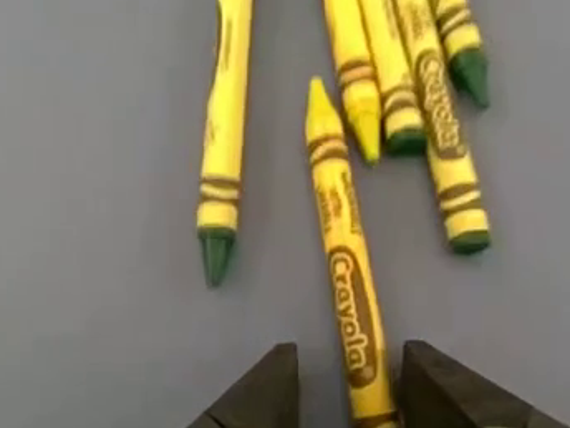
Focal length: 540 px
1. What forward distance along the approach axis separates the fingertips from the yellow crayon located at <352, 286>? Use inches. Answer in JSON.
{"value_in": 0.3}
